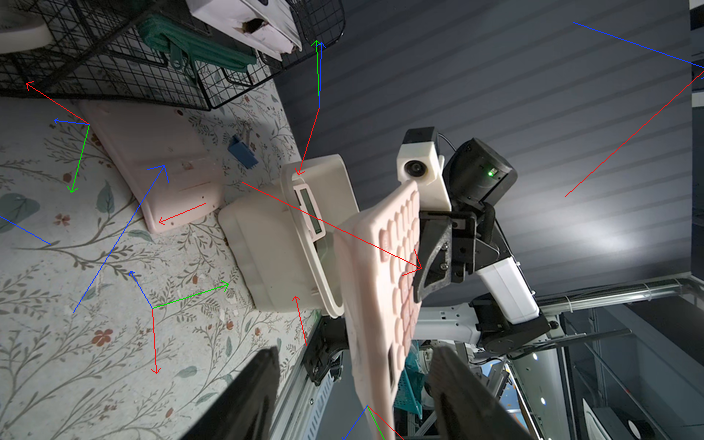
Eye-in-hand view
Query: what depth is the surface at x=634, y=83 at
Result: About 58.0 cm
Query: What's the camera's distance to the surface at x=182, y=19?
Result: About 22.3 cm
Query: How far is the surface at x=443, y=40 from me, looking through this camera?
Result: About 62.6 cm
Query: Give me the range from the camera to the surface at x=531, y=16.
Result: About 58.2 cm
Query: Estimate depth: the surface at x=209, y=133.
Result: About 39.7 cm
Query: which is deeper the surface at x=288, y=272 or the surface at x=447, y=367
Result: The surface at x=288, y=272
